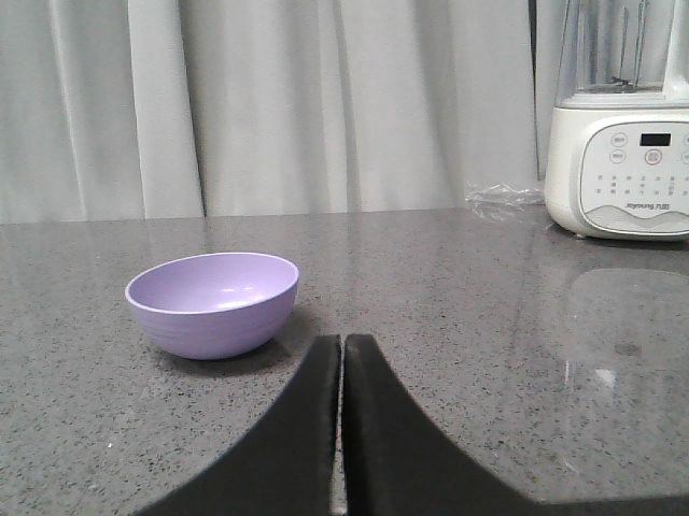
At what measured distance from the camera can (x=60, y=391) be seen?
378mm

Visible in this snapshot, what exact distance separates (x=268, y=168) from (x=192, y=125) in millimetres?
133

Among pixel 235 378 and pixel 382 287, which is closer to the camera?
pixel 235 378

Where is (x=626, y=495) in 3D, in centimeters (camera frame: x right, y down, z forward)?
(14.3, 12.9, 27.2)

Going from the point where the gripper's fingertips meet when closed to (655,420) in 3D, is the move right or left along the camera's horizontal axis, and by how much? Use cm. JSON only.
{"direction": "right", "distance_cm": 19.0}

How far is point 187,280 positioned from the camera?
1.532ft

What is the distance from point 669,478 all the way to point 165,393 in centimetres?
30.7

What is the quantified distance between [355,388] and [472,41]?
2.776 ft

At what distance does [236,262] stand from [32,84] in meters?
0.560

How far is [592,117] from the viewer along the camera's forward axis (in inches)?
24.71

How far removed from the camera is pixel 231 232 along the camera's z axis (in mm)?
774

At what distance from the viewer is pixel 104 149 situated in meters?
0.835

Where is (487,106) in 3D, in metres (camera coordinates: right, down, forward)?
(0.232, -0.217, 0.864)

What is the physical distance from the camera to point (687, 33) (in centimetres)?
61.6

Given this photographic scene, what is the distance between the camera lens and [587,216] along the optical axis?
0.648 meters

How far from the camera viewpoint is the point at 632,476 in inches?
11.18

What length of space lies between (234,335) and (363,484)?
1.030 feet

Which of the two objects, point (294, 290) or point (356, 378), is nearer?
point (356, 378)

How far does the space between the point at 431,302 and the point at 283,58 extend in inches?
19.31

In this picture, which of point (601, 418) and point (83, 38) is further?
point (83, 38)

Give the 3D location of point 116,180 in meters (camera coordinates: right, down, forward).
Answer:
(-0.359, -0.097, 0.851)

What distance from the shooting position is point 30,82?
80.9 cm

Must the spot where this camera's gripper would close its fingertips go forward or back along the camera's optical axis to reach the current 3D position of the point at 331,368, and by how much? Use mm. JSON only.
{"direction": "back", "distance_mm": 21}

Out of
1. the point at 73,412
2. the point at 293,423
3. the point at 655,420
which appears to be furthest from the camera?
the point at 73,412

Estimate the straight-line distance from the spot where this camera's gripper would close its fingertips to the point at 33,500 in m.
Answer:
0.249

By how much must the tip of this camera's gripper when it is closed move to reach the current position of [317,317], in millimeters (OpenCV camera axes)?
(-24, 39, 362)

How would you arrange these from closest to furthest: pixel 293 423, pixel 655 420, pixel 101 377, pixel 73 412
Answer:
pixel 293 423
pixel 655 420
pixel 73 412
pixel 101 377
